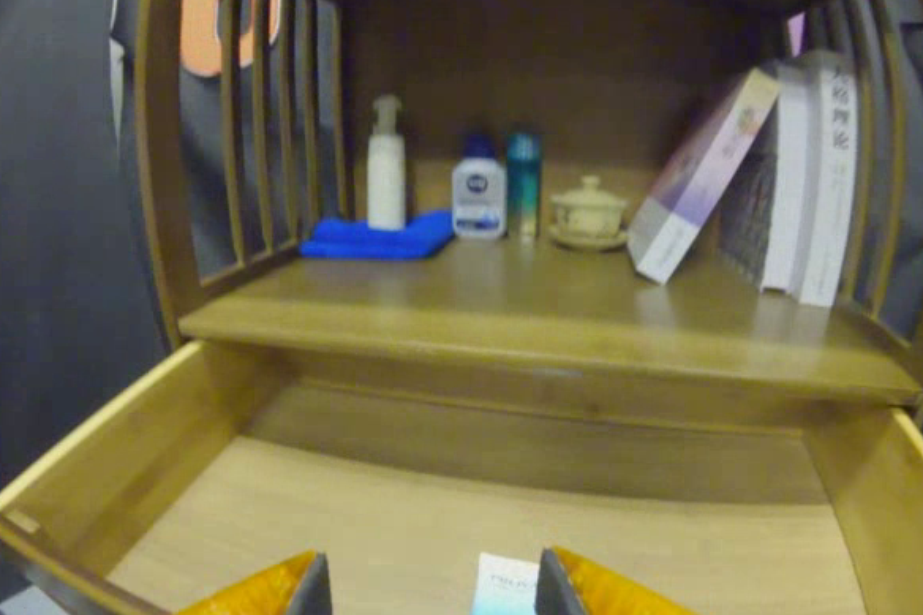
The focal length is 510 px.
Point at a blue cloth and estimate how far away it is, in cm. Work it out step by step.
Location: (343, 241)
Opposite edges: (302, 244), (451, 233)
Size in the image = √((451 − 302)² + (244 − 233)²) = 149 px
Actual size ≈ 16.4 cm
Depth = focal length × actual size / size in the image = 510 × 16.4 / 149 = 56.1 cm
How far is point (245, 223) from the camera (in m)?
0.425
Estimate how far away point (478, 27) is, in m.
0.491
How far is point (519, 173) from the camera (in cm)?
54.7
